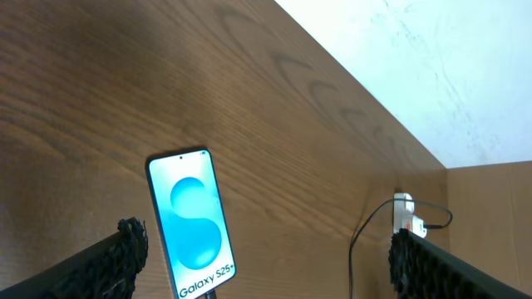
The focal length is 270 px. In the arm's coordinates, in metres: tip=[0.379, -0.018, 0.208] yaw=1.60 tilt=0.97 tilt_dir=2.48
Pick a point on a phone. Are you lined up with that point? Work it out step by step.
Phone: at (179, 169)
Going straight down, the gripper lands at: (107, 224)
Offset right in the image ~ 0.061 m
Offset up in the image ~ 0.057 m
Image right, in the arm's axes = (cos(yaw), sin(yaw)) = (cos(1.60), sin(1.60)) = (-0.029, 1.000)
Image up, in the arm's axes = (-sin(yaw), cos(yaw)) = (-1.000, -0.029)
Move = offset right * image right + offset up * image up = 0.061 * (-0.029, 1.000) + 0.057 * (-1.000, -0.029) = (-0.059, 0.059) m
Target = tip + move = (0.379, -0.018) + (-0.059, 0.059) = (0.320, 0.041) m
Length of the move = sqrt((-0.059)**2 + 0.059**2) = 0.083 m
Lined up (within 0.02 m)? 0.083 >= 0.02, so no
